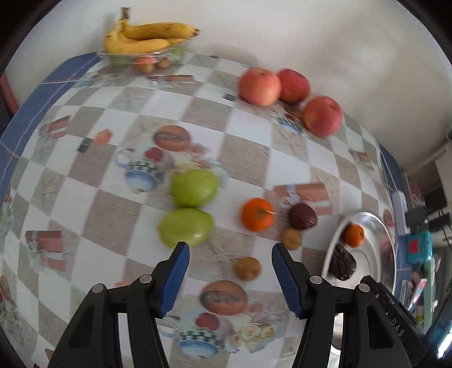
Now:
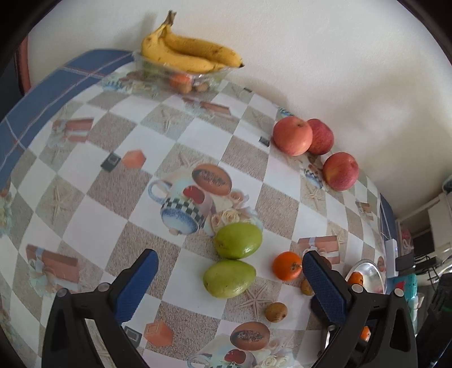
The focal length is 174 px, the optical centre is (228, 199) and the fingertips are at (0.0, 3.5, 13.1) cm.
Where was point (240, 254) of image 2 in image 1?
[192, 202]
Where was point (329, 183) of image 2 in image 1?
[310, 129]
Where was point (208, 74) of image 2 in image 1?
[163, 50]
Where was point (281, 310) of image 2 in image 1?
[251, 265]
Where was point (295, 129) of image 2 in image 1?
[257, 78]
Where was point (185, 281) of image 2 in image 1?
[146, 236]
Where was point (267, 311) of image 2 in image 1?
[236, 267]
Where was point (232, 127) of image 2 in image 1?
[192, 90]
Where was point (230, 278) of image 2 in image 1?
[178, 225]
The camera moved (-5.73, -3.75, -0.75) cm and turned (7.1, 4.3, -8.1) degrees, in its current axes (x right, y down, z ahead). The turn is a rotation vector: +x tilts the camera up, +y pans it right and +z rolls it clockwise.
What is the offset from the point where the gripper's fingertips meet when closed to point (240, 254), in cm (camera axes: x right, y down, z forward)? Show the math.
Match in image 1: (192, 202)
Lens distortion: small
Corrected for the turn = (192, 202) rotated by (-7.1, -4.3, 8.1) degrees = (176, 218)
Shift in x = 176 - 240 = -64 px
Pixels from centre = 176 - 228 = -52 px
Depth = (focal length * move right - pixels from centre * move ahead) / shift = (174 * (-5.73) - (-52) * (-0.75)) / (-64) = (-997.02 - 39) / (-64) = -1036.02 / (-64) = 16.2 cm
Right of the camera ≈ 1.1 cm
Down from the camera ≈ 5.4 cm
From the fingertips = (right, down, depth) - fingertips = (1.1, 5.4, 16.2) - (0.0, 3.5, 13.1) = (1.1, 1.9, 3.1) cm
Is that point where the fingertips would close? no
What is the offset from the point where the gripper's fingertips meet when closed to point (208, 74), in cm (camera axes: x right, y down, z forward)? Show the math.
Match in image 1: (163, 50)
Lens distortion: too large to triangulate
Estimated depth ≈ 22.8 cm
Right of the camera ≈ -3.3 cm
Down from the camera ≈ -20.2 cm
From the fingertips = (right, down, depth) - fingertips = (-3.3, -20.2, 22.8) - (0.0, 3.5, 13.1) = (-3.3, -23.7, 9.7) cm
Is that point where the fingertips would close? no
